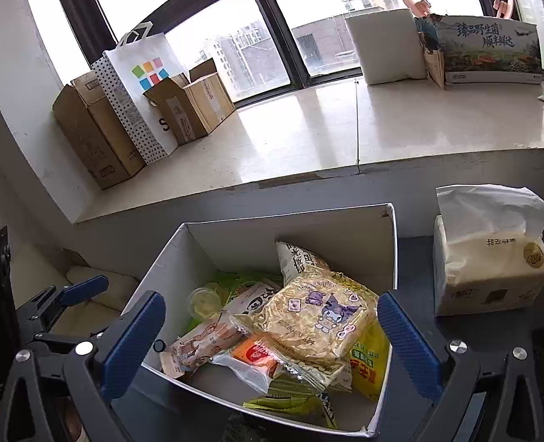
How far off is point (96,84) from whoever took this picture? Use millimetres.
574 millimetres
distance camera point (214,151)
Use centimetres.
55.1 centimetres
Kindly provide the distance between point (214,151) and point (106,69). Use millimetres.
463 millimetres
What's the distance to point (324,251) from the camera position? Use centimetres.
30.0 centimetres
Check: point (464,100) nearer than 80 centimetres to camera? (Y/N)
Y
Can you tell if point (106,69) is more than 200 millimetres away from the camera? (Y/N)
Y
